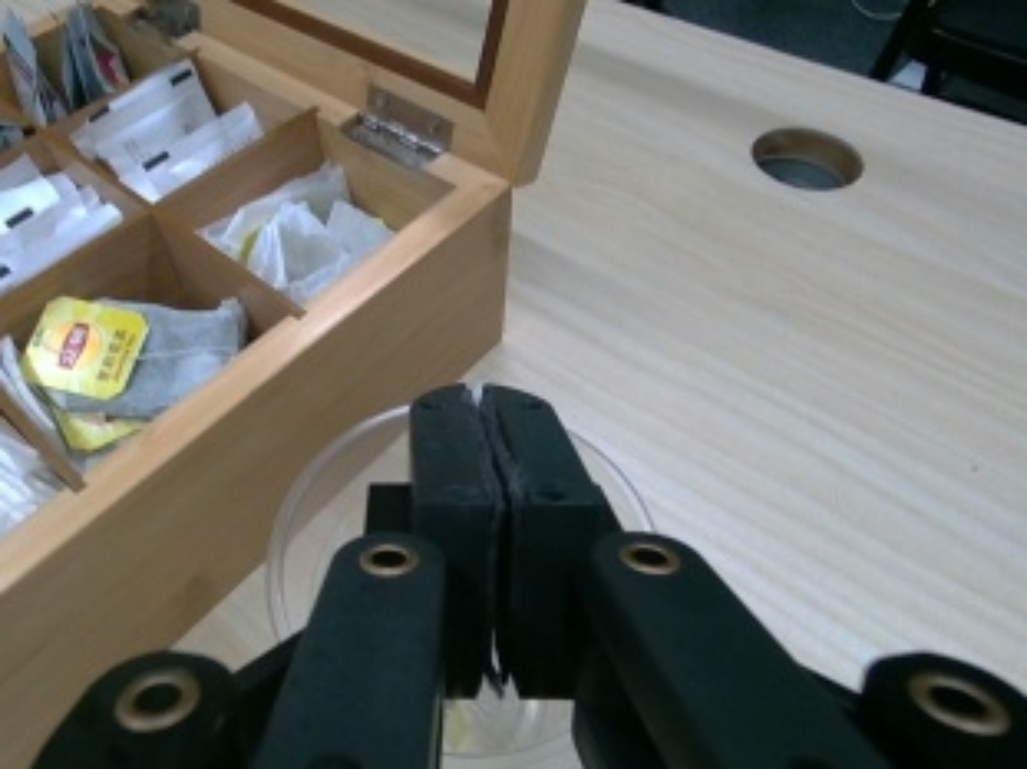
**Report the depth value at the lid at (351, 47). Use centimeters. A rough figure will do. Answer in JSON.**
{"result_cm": 25}

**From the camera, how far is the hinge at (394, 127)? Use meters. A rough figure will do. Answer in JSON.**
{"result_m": 0.24}

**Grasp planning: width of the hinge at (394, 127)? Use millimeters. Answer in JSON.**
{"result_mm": 18}

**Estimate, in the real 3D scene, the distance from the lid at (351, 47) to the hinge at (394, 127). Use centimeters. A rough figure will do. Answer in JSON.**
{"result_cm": 3}

